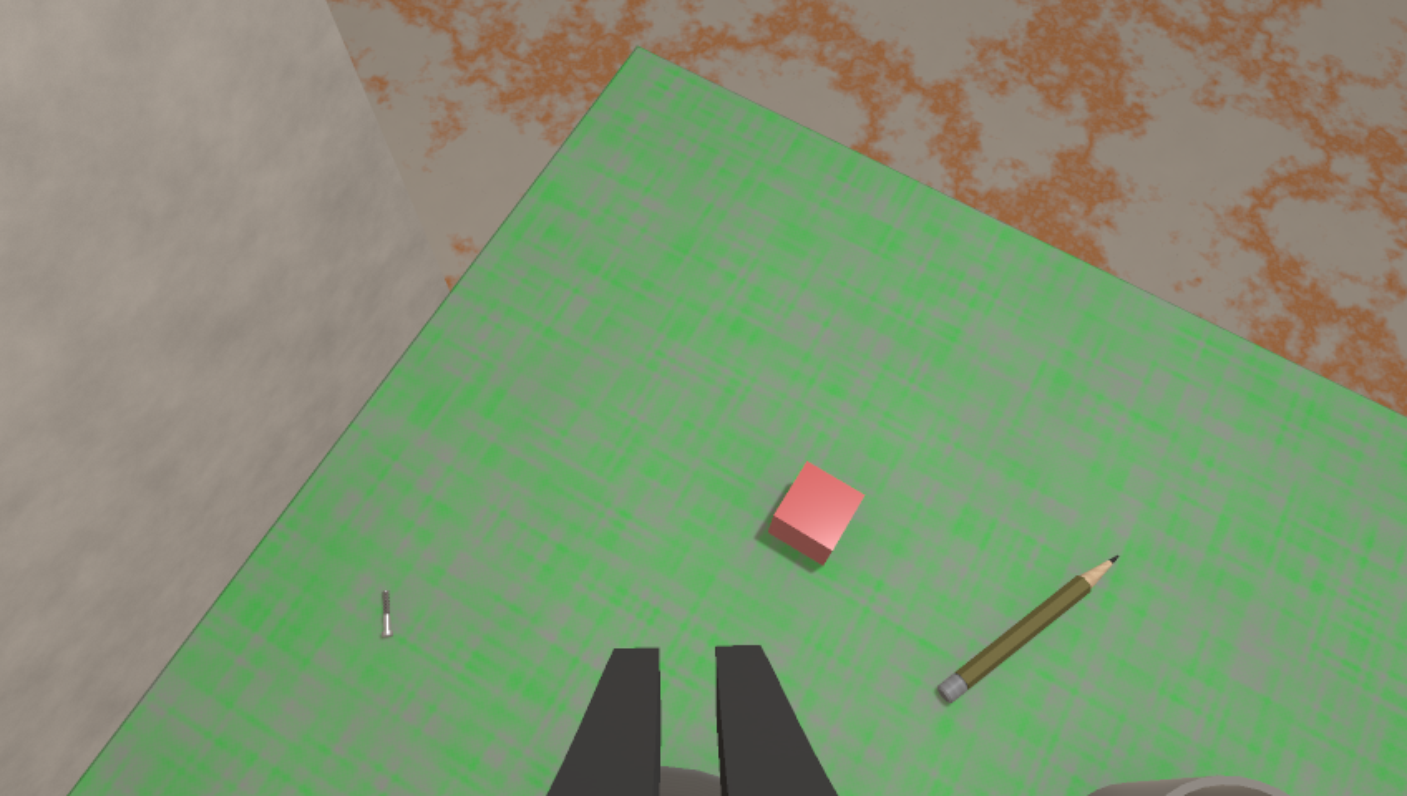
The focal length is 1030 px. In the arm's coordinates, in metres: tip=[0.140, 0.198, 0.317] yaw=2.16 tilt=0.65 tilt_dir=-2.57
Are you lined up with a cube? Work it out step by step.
Cube: at (815, 513)
Where the gripper would land if lowered straight down: (679, 763)
Gap right in the picture ≈ 0.060 m
Gap up in the picture ≈ 0.098 m
Picture right, in the arm's axes = (cos(yaw), sin(yaw)) = (cos(2.16), sin(2.16)) = (-0.556, 0.831)
Picture up, in the arm's axes = (-sin(yaw), cos(yaw)) = (-0.831, -0.556)
Move = gap right × picture right + gap up × picture up = 0.060 × (-0.556, 0.831) + 0.098 × (-0.831, -0.556) = (-0.115, -0.005) m
Goal = tip + move = (0.140, 0.198) + (-0.115, -0.005) = (0.025, 0.193) m
Distance to move = √((-0.115)² + (-0.005)²) = 0.115 m
Lined up (within 0.02 m)? 0.115 ≥ 0.02, so no
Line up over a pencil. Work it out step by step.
Pencil: at (1021, 632)
Where the gripper would land if lowered straight down: (679, 763)
Gap right in the picture ≈ 0.147 m
Gap up in the picture ≈ 0.049 m
Picture right, in the arm's axes = (cos(yaw), sin(yaw)) = (cos(2.16), sin(2.16)) = (-0.556, 0.831)
Picture up, in the arm's axes = (-sin(yaw), cos(yaw)) = (-0.831, -0.556)
Move = gap right × picture right + gap up × picture up = 0.147 × (-0.556, 0.831) + 0.049 × (-0.831, -0.556) = (-0.122, 0.095) m
Goal = tip + move = (0.140, 0.198) + (-0.122, 0.095) = (0.018, 0.293) m
Distance to move = √((-0.122)² + 0.095²) = 0.155 m
Already lined up (within 0.02 m)? 0.155 ≥ 0.02, so no
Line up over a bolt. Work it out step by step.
Bolt: at (387, 616)
Where the gripper would land if lowered straight down: (679, 763)
Gap right in the picture ≈ -0.124 m
Gap up in the picture ≈ 0.064 m
Picture right, in the arm's axes = (cos(yaw), sin(yaw)) = (cos(2.16), sin(2.16)) = (-0.556, 0.831)
Picture up, in the arm's axes = (-sin(yaw), cos(yaw)) = (-0.831, -0.556)
Move = gap right × picture right + gap up × picture up = -0.124 × (-0.556, 0.831) + 0.064 × (-0.831, -0.556) = (0.016, -0.139) m
Goal = tip + move = (0.140, 0.198) + (0.016, -0.139) = (0.156, 0.059) m
Distance to move = √(0.016² + (-0.139)²) = 0.140 m
Already lined up (within 0.02 m)? 0.140 ≥ 0.02, so no
